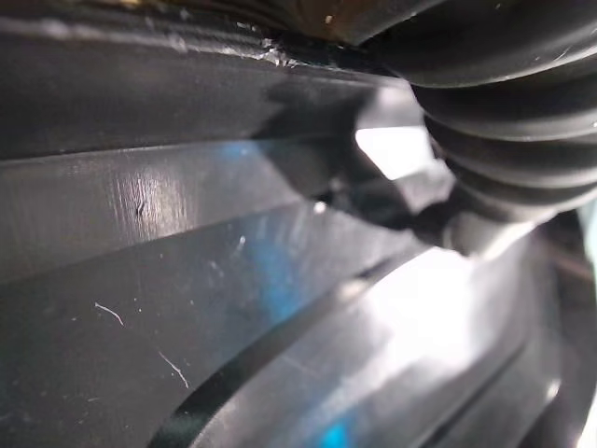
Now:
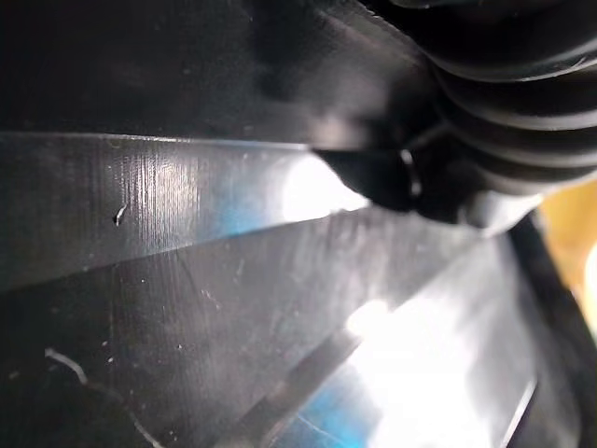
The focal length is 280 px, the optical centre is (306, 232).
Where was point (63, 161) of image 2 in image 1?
moved
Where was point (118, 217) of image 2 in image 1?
moved
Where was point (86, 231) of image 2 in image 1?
moved
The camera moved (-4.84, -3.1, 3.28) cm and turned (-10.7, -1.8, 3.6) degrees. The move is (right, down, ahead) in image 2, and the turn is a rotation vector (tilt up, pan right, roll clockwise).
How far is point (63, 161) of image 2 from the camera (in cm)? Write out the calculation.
Same point in image 1: it moved, so can't triangulate
Depth ≈ 5.7 cm
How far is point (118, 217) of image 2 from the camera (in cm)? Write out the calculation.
Same point in image 1: it moved, so can't triangulate
Depth ≈ 6.3 cm
